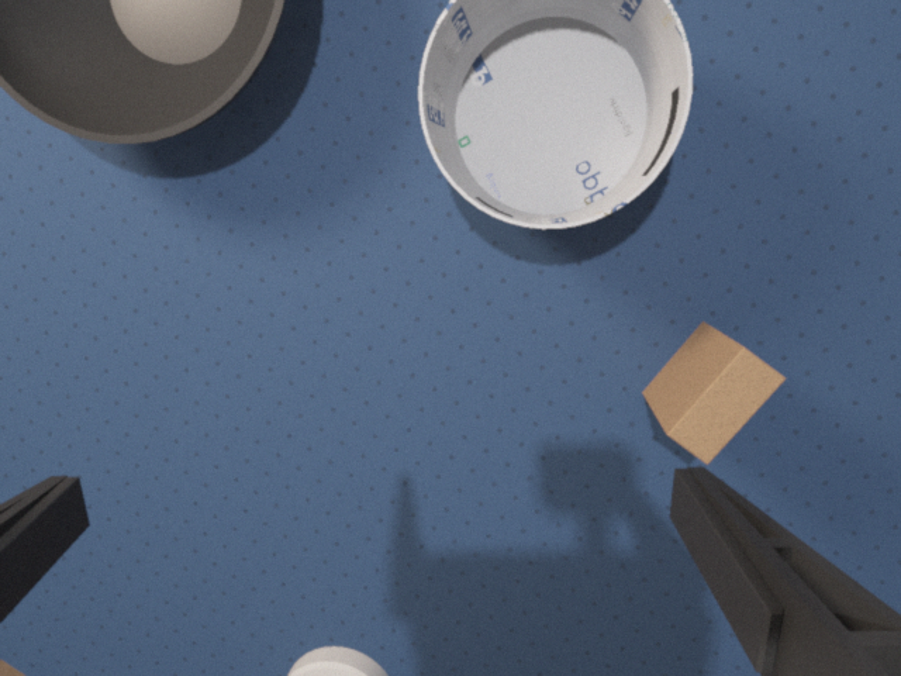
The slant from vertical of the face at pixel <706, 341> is 0°.
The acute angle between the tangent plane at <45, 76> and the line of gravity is 34°.
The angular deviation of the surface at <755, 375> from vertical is 90°.
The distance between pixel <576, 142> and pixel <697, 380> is 162 mm.
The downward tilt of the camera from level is 77°.
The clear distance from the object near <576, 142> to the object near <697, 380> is 95 mm.
